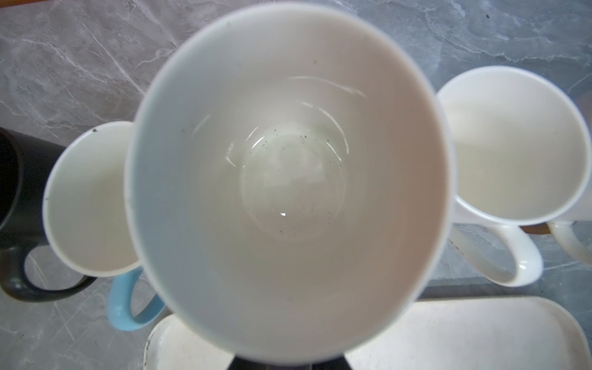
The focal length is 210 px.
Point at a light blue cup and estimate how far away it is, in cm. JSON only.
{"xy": [89, 198], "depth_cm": 14.1}
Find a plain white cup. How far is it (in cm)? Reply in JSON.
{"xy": [512, 144], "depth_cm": 13.5}
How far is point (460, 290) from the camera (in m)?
0.195
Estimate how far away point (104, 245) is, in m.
0.131
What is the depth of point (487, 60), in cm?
23.2
